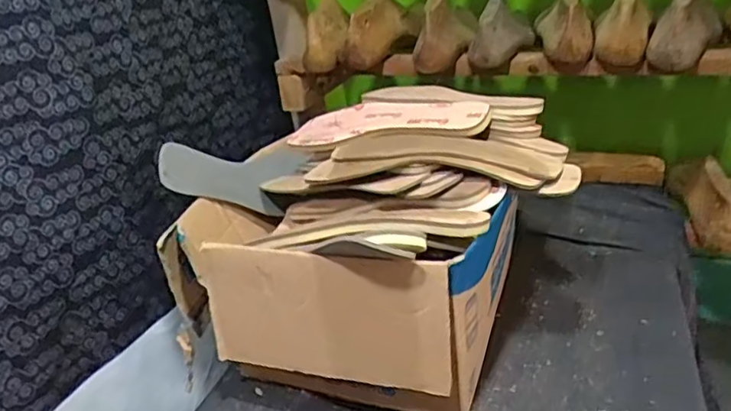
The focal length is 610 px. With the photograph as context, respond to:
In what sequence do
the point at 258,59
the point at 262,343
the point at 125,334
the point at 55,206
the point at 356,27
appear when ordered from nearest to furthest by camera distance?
the point at 262,343 → the point at 55,206 → the point at 125,334 → the point at 356,27 → the point at 258,59

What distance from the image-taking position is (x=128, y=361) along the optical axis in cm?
75.6

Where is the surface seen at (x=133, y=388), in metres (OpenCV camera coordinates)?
(-0.295, 0.233, 0.777)

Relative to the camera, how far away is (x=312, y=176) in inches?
25.19

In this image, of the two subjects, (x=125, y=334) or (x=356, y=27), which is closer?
(x=125, y=334)

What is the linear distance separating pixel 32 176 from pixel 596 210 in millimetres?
689

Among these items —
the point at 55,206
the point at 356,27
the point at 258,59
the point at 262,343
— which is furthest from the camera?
the point at 258,59

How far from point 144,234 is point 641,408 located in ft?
1.936

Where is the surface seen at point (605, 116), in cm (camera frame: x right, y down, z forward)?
(41.4, -15.3, 105.1)

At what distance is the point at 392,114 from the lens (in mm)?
696

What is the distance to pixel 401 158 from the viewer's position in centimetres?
59.7

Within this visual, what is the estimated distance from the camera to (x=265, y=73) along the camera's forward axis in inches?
39.95

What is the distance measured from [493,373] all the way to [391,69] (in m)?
0.443

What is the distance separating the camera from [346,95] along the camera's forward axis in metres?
1.300

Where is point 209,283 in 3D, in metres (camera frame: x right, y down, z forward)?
(-0.147, 0.074, 0.574)

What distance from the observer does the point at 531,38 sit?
828mm

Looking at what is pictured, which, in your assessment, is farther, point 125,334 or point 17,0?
point 125,334

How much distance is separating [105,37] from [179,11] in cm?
15.1

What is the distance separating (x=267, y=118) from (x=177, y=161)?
1.212 feet

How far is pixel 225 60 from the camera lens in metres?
0.923

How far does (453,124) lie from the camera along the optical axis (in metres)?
0.640

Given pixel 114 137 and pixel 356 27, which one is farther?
pixel 356 27

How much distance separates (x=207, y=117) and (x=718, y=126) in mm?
881
